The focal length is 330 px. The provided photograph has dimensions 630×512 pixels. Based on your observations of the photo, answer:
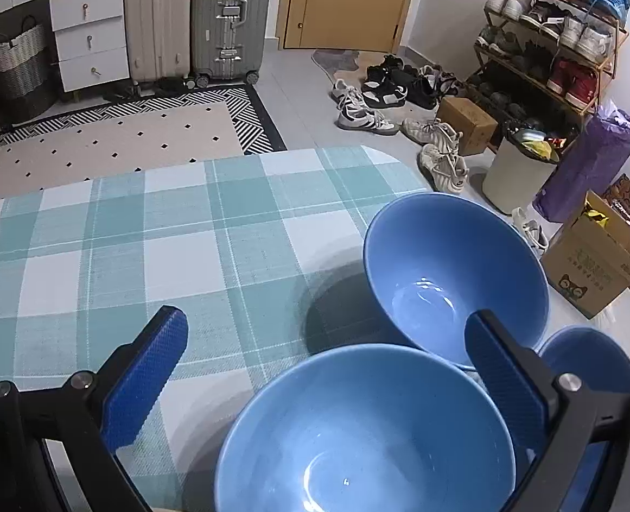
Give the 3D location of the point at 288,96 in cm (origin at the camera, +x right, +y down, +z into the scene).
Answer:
(-12.8, -73.2, 141.2)

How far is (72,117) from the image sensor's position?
3.626 ft

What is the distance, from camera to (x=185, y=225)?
327 millimetres

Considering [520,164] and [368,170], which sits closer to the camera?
[368,170]

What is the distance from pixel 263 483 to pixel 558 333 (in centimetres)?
23.2

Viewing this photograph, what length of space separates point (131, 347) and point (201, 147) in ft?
3.726

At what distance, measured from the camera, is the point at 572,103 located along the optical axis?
91.9cm

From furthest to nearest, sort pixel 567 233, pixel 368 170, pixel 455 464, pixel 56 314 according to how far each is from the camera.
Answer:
pixel 567 233 → pixel 368 170 → pixel 56 314 → pixel 455 464

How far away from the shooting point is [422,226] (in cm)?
29.1

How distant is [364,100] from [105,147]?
115.4 centimetres

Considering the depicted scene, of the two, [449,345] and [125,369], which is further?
[449,345]

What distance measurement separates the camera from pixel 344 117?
4.125 feet

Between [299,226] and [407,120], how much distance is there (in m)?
1.189

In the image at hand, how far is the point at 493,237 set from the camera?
0.284 metres

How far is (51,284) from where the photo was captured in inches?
10.01

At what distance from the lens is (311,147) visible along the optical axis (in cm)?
118.1

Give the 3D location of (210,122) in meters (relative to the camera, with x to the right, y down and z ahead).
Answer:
(-0.416, -0.509, 1.184)

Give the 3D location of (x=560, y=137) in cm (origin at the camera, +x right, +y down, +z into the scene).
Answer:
(95.1, -42.3, 96.9)

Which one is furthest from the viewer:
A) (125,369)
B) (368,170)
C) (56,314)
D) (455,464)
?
(368,170)

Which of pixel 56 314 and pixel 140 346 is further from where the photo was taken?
pixel 56 314

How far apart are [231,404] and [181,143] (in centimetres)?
107.7

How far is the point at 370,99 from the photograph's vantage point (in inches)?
55.80

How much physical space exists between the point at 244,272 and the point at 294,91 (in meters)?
1.399
